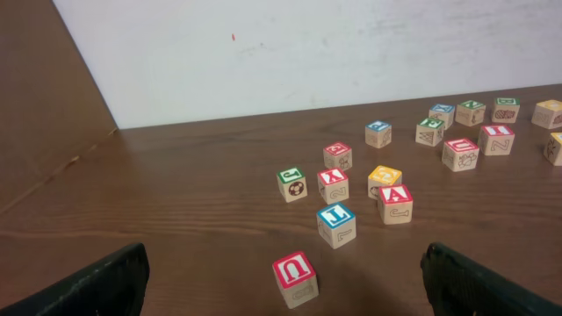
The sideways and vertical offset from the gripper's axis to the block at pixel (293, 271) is 10 mm to the right and 125 mm down.
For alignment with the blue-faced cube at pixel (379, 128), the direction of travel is right.
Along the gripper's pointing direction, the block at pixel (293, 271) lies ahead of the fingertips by 108 mm.
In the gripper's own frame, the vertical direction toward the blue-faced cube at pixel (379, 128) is down.
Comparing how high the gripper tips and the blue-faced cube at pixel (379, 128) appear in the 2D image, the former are lower.
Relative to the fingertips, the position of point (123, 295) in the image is lower.
